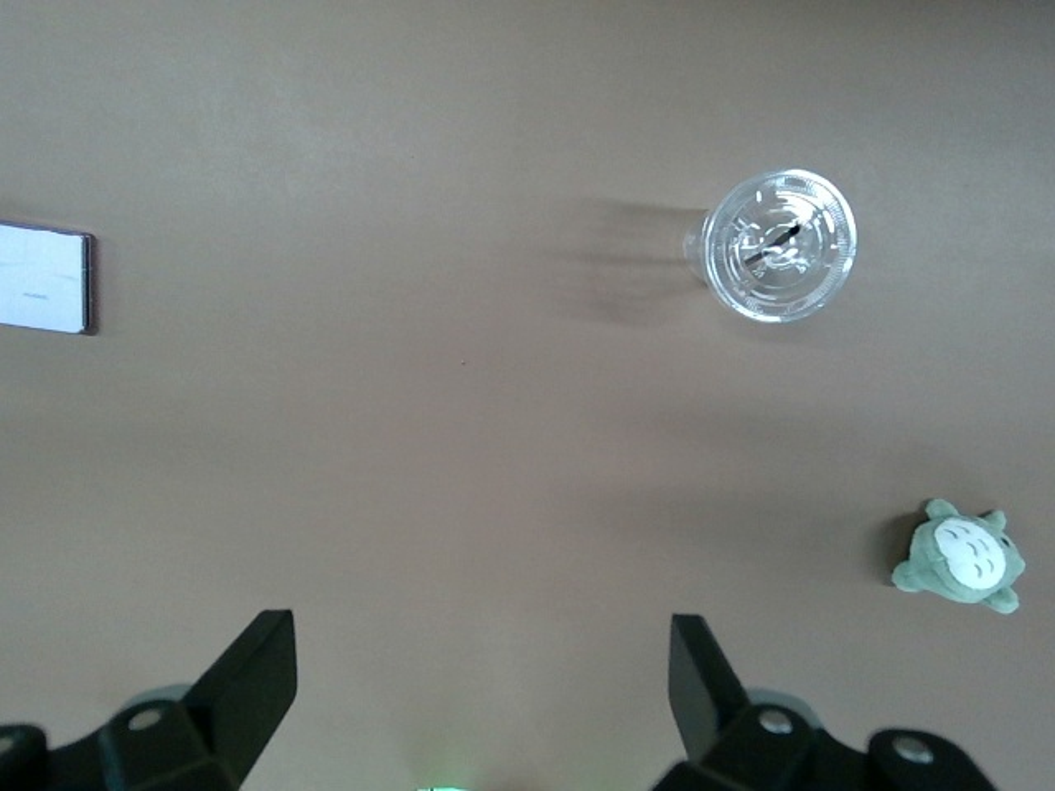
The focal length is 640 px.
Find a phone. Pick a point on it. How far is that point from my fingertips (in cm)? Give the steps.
Where the fingertips would meet: at (489, 630), depth ≈ 16.4 cm
Phone: at (45, 280), depth ≈ 54.0 cm
Ahead = object depth - fingertip depth = 54.0 - 16.4 = 37.6 cm
Right of the fingertips ≈ -40.5 cm
Down from the fingertips ≈ -16.0 cm
Distance = √(ahead² + right² + down²) = √(37.6² + (-40.5)² + (-16.0)²) = 57.5 cm
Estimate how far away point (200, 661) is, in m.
0.645
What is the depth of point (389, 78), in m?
0.520
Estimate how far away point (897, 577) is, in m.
0.615
